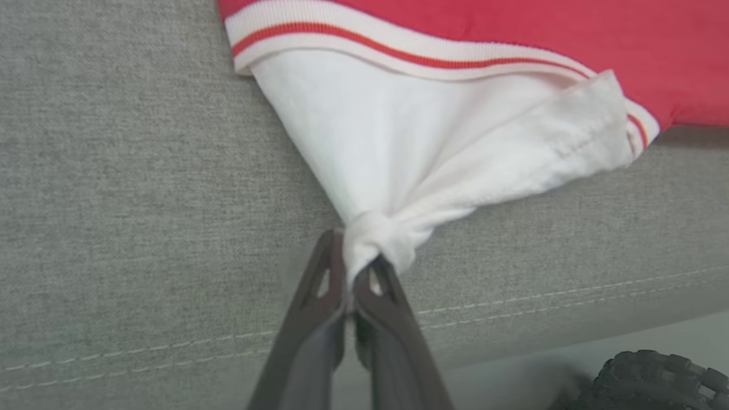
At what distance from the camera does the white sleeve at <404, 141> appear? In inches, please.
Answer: It's 5.4 inches away.
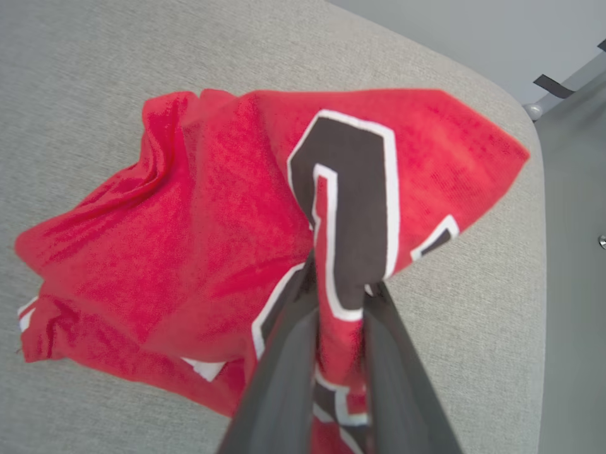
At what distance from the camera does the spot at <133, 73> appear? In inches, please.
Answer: It's 9.2 inches away.
